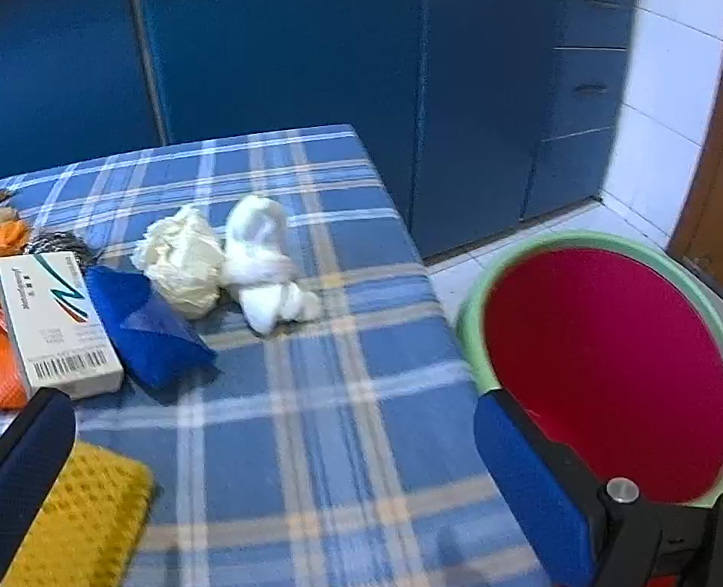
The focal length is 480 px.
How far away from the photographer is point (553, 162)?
1.148m

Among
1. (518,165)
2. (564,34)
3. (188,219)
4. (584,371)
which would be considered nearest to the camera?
(188,219)

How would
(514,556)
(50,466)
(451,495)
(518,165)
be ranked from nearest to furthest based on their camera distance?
(50,466) < (514,556) < (451,495) < (518,165)

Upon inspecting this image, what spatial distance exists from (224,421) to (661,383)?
1.233 ft

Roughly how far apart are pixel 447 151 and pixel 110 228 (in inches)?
29.65

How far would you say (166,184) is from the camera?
1.266 ft

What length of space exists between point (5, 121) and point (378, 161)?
25.47 inches

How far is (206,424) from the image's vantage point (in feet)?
0.716

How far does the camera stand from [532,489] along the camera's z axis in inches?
3.36

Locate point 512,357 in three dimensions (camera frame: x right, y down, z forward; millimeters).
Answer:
(146, 62, 435)

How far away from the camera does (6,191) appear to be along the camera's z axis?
0.372m

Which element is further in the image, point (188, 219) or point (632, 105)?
point (632, 105)

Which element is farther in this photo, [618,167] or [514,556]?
[618,167]

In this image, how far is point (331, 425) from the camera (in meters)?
0.223

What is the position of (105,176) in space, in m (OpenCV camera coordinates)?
(-0.246, -0.112, 0.400)

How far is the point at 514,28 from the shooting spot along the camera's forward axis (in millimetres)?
824

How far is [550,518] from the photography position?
7.7cm

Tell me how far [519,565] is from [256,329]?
18.2cm

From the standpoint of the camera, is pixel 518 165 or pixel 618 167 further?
pixel 618 167

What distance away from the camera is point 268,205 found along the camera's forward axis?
246 mm

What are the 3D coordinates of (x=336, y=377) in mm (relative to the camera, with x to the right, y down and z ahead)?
(-13, 44, 244)

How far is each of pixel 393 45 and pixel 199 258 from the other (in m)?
0.641

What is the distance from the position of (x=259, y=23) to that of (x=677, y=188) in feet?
3.929
